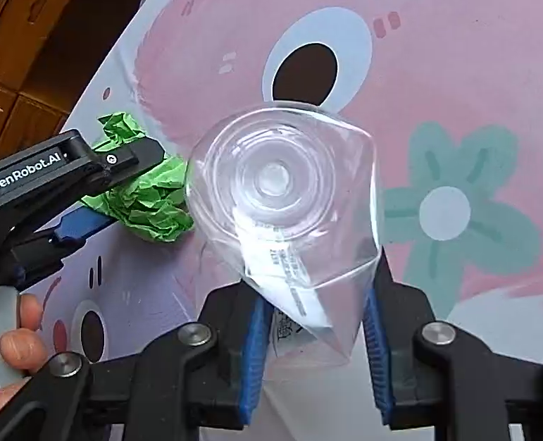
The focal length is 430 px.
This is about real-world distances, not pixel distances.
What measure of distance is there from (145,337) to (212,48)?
177mm

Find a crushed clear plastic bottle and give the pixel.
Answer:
(281, 185)

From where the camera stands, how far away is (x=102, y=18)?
1.050m

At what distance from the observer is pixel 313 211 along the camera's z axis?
0.351ft

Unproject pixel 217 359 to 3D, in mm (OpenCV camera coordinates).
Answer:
(-11, 28, 83)

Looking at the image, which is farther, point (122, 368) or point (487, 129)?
point (487, 129)

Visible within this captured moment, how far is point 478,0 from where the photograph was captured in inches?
5.48

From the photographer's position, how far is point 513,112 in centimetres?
12.7

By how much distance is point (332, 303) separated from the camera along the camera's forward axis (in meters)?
0.103

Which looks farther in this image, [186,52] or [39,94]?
[39,94]

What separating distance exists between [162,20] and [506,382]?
0.327 metres

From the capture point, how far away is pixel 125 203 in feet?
0.742

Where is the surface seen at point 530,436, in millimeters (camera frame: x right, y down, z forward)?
(48, 46, 66)

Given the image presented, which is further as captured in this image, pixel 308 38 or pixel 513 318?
pixel 308 38

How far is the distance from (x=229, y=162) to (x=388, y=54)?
9.5 cm

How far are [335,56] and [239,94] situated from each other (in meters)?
0.061

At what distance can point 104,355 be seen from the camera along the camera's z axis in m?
0.265

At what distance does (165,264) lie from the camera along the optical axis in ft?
0.774
